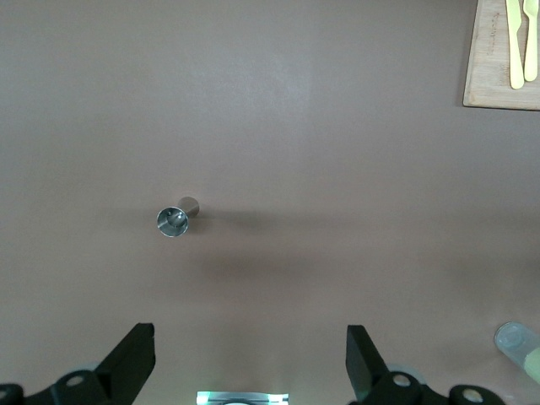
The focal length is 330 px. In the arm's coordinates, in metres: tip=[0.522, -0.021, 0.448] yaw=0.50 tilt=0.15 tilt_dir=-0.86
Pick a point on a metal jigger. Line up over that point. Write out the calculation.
Metal jigger: pixel (173, 218)
Spot straight below the gripper: (259, 183)
Error right in the picture ≈ -0.136 m
Error up in the picture ≈ -0.035 m
Picture right, in the arm's axes = (cos(yaw), sin(yaw)) = (cos(0.50), sin(0.50)) = (0.878, 0.479)
Picture up, in the arm's axes = (-sin(yaw), cos(yaw)) = (-0.479, 0.878)
Move = error right * picture right + error up * picture up = -0.136 * (0.878, 0.479) + (-0.035) * (-0.479, 0.878) = (-0.103, -0.096) m
Target = tip + move = (0.522, -0.021) + (-0.103, -0.096) = (0.419, -0.117) m
Distance to move = sqrt((-0.103)^2 + (-0.096)^2) = 0.141 m
Lined up already (within 0.02 m)? 0.141 >= 0.02, so no
